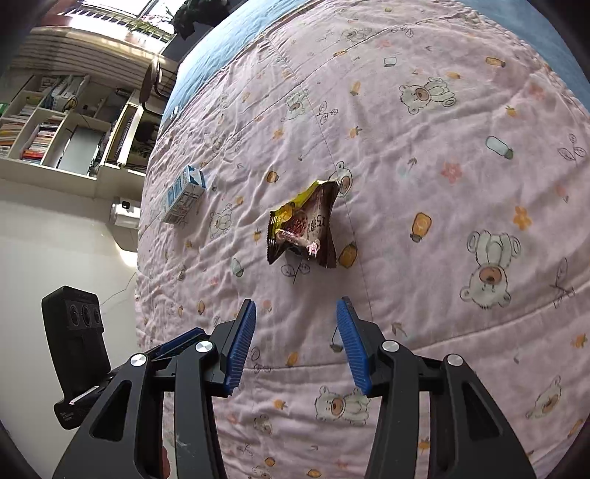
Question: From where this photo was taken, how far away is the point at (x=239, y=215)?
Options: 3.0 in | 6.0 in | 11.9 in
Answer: 11.9 in

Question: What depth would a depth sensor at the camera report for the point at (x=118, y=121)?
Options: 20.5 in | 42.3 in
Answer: 42.3 in

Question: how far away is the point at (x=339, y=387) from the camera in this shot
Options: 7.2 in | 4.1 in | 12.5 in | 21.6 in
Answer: 7.2 in

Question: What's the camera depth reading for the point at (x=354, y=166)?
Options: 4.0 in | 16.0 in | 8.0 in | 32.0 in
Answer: 8.0 in

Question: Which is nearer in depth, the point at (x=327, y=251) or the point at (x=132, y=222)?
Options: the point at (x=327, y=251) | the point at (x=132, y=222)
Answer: the point at (x=327, y=251)

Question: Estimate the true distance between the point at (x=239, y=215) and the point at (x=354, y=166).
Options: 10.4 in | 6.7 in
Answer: 6.7 in

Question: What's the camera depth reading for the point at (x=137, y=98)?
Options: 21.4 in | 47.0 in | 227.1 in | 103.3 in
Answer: 47.0 in

